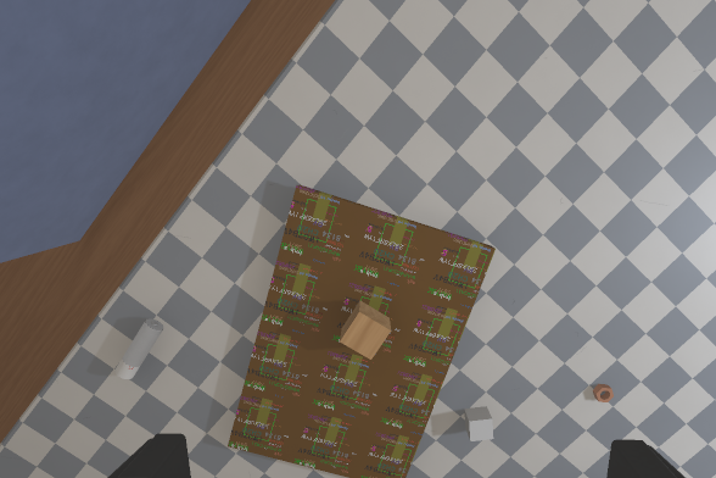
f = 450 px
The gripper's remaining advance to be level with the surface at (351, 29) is 24.3 cm.
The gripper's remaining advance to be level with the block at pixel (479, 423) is 23.4 cm.
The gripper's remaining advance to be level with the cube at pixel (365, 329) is 20.8 cm.
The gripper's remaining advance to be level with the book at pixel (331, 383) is 23.3 cm.
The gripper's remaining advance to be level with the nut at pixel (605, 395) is 25.5 cm.
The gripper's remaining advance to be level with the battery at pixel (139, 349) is 22.3 cm.
